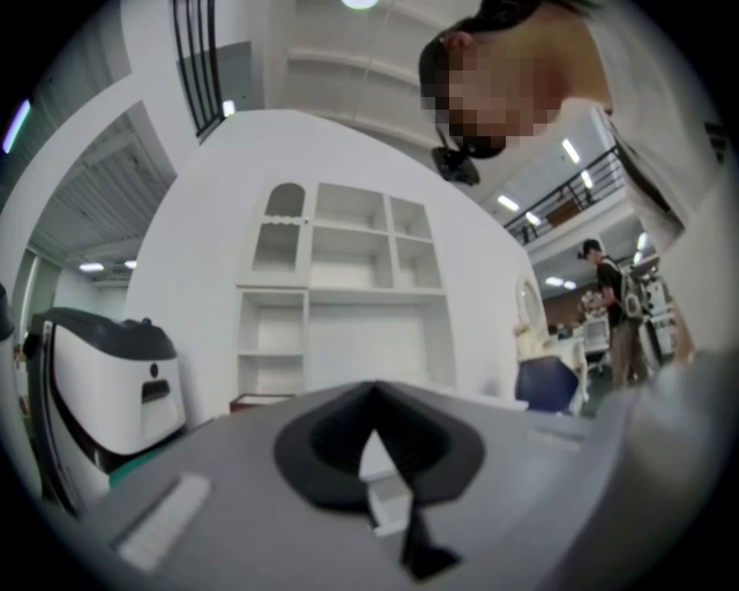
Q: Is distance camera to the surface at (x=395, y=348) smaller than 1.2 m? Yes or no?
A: Yes.
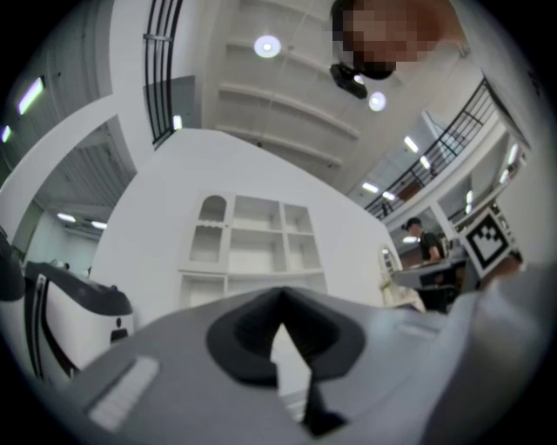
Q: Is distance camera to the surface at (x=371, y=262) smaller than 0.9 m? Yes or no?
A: No.
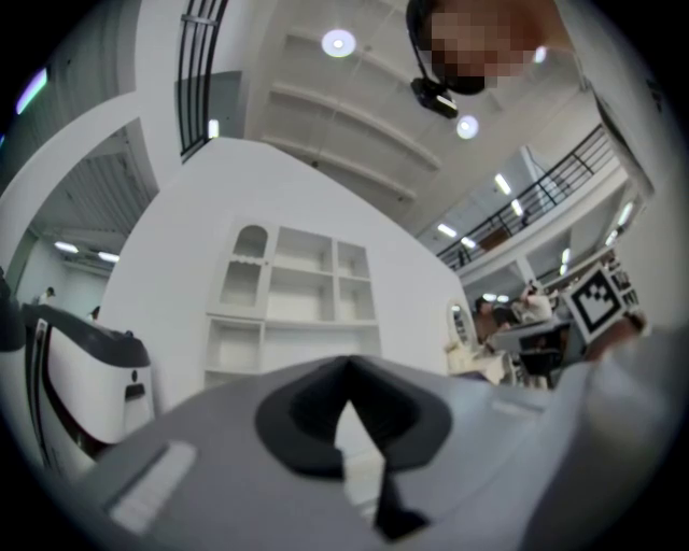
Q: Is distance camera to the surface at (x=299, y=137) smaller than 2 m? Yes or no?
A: No.
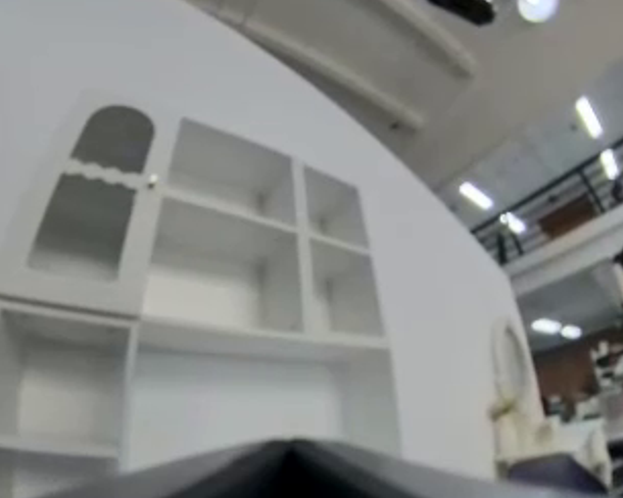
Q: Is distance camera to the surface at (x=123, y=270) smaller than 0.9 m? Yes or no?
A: Yes.
